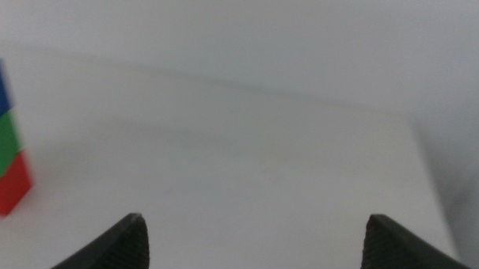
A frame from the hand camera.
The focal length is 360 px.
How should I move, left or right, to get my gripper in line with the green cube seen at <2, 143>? left
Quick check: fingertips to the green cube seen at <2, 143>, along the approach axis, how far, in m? around 0.23 m
